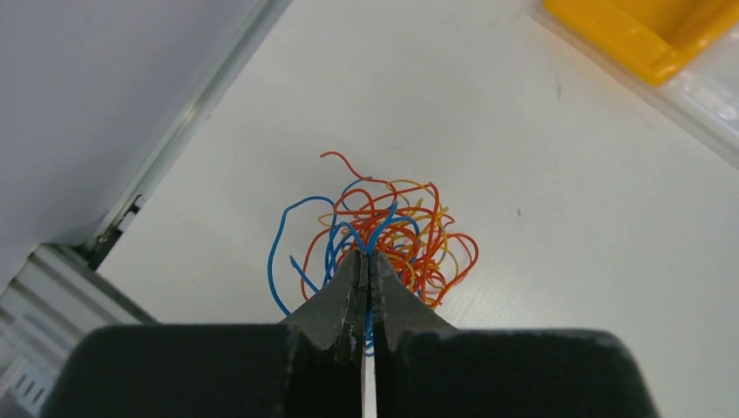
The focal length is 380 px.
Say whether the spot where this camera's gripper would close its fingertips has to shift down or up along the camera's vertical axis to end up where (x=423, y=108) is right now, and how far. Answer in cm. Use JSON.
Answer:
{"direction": "up", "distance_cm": 11.7}

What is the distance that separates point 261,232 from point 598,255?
0.31 m

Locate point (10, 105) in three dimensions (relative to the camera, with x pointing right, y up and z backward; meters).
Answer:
(-0.264, 0.077, -0.268)

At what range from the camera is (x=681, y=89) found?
1.015 ft

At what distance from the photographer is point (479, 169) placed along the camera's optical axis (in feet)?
1.14

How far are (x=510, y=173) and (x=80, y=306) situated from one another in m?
0.45

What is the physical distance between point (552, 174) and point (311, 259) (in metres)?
0.23

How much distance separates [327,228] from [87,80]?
23.2 centimetres

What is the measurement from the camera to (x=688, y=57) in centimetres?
29.5

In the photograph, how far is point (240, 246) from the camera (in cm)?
36.0

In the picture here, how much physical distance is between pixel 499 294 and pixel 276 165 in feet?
0.79

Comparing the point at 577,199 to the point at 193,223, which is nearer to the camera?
the point at 577,199

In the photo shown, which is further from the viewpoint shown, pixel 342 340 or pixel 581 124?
pixel 581 124

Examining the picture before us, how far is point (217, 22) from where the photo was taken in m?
0.38

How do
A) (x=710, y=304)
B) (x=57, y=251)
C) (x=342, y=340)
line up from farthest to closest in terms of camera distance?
(x=57, y=251) > (x=710, y=304) > (x=342, y=340)

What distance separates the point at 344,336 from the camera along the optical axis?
0.07m

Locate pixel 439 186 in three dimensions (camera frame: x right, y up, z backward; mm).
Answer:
(60, 23, -348)

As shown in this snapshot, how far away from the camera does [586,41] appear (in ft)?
1.15

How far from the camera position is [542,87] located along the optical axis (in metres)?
0.35

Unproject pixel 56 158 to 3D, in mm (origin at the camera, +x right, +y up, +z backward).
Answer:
(-279, 47, -324)

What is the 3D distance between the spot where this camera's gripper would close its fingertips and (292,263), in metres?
0.22

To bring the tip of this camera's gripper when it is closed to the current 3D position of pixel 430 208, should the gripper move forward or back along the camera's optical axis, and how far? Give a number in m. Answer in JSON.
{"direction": "forward", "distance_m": 0.197}

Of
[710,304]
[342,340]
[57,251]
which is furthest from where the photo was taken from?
[57,251]

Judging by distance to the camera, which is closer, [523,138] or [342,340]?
[342,340]

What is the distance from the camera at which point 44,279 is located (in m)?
0.38

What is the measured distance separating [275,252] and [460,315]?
0.589 ft

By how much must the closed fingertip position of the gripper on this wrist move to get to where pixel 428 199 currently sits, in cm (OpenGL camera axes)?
(5.1, 3.0, -19.8)
